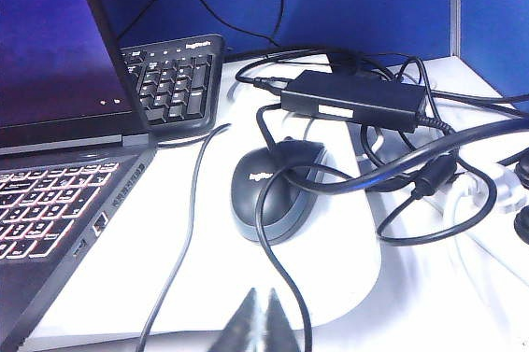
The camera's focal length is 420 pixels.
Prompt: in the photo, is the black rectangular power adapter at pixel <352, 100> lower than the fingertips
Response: no

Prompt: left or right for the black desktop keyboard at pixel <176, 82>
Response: left

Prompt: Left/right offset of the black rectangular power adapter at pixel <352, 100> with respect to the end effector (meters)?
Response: 0.051 m right

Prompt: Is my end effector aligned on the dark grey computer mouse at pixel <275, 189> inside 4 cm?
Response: no

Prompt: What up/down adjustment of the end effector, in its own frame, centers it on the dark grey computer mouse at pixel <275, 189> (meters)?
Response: 0.094 m down

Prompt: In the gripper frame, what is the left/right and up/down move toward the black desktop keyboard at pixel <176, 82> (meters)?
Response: 0.135 m left, then 0.120 m down

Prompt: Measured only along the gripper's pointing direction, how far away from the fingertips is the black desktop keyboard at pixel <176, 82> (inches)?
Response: 14.0 in

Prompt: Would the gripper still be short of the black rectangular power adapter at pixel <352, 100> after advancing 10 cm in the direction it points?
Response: yes

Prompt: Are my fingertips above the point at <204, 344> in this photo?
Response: yes

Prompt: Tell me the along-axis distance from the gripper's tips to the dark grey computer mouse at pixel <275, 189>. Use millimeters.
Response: 147 mm

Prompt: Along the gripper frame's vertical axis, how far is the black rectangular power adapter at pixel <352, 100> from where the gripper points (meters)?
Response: 0.106 m down

